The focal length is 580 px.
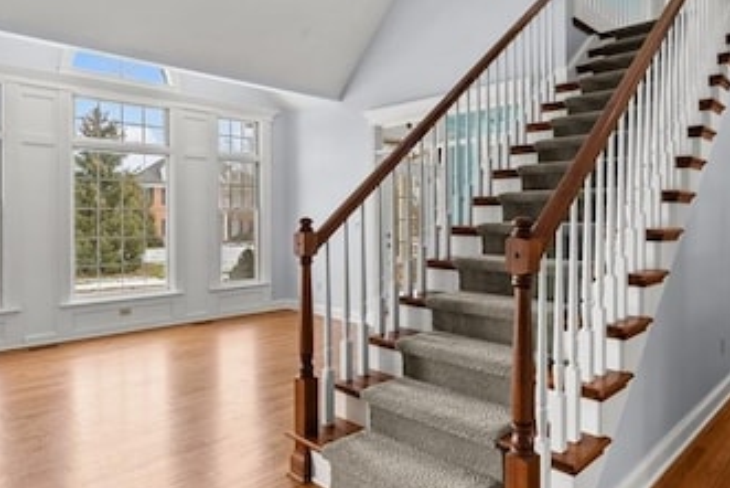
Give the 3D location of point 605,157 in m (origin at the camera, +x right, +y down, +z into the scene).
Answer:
(1.01, -0.36, 2.33)

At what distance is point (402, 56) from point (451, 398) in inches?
157

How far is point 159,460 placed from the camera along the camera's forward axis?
303 centimetres

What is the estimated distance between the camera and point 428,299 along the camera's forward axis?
121 inches

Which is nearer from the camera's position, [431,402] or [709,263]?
[431,402]

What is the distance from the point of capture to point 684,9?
9.67ft

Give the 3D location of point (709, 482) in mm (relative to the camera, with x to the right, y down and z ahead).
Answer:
(1568, 1076, 2552)

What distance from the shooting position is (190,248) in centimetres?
671

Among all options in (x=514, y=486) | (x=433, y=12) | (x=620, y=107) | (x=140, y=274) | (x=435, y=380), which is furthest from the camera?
(x=140, y=274)

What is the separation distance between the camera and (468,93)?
367cm

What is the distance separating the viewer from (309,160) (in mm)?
7216

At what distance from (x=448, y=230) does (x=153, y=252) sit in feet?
13.7

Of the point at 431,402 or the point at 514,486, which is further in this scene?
the point at 431,402

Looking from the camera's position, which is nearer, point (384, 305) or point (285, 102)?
point (384, 305)

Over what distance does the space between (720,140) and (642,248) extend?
128 centimetres

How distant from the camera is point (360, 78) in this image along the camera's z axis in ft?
20.4

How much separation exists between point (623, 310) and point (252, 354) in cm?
357

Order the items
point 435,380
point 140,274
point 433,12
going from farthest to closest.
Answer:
point 140,274, point 433,12, point 435,380

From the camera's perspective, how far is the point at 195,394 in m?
4.10

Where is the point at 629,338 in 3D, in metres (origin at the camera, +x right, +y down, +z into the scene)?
(1.05, 0.37, 2.22)

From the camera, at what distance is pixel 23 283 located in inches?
222

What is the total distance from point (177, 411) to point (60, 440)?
629 millimetres

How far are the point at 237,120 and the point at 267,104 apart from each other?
43 cm
